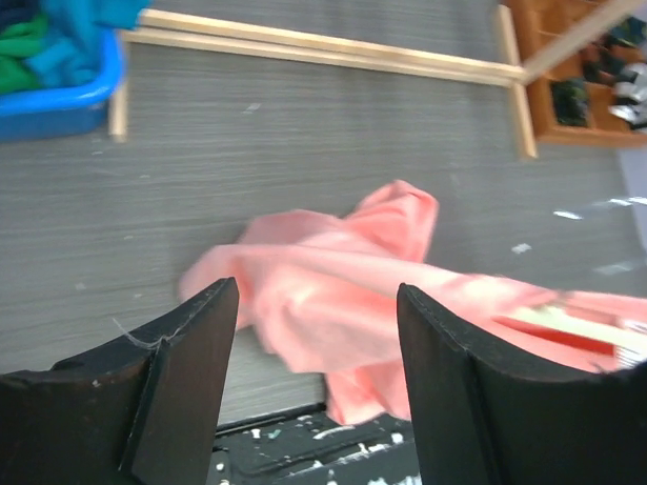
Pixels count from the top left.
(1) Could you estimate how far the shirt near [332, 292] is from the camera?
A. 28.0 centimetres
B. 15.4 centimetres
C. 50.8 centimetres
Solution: A
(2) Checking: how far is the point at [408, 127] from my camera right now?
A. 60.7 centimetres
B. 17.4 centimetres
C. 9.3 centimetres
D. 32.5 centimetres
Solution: A
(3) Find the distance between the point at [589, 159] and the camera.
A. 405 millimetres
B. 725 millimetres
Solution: B
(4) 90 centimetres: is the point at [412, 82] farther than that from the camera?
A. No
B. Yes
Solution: A
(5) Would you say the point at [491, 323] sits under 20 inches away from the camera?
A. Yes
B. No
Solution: A
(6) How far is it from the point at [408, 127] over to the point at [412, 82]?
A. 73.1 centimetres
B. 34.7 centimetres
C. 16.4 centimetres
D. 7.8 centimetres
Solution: D
